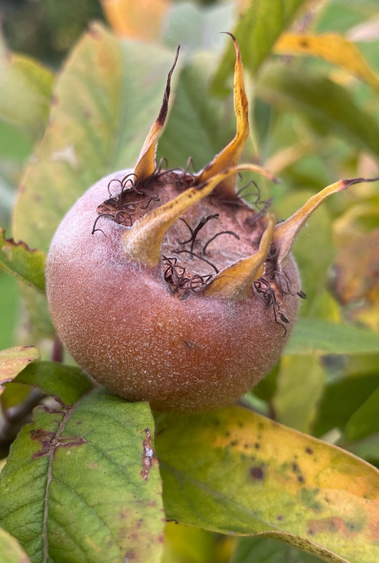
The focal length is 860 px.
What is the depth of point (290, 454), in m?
0.160
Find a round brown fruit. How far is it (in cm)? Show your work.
Pixel: (166, 300)
Edge pixels: (55, 233), (274, 361)
Apparent size = sqrt((274 - 55)^2 + (361 - 233)^2) = 254 px
True size: about 4.1 cm
Distance from the camera = focal length * true size / apparent size = 860 * 4.1 / 254 = 13.9 cm
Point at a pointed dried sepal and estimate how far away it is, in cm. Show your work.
Pixel: (240, 134)
Edge pixels: (221, 191), (233, 35)
Apparent size = sqrt((233 - 221)^2 + (191 - 35)^2) = 156 px
True size: about 2.6 cm
Distance from the camera = focal length * true size / apparent size = 860 * 2.6 / 156 = 14.3 cm
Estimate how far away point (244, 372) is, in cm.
13.9
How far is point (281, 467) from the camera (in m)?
0.159
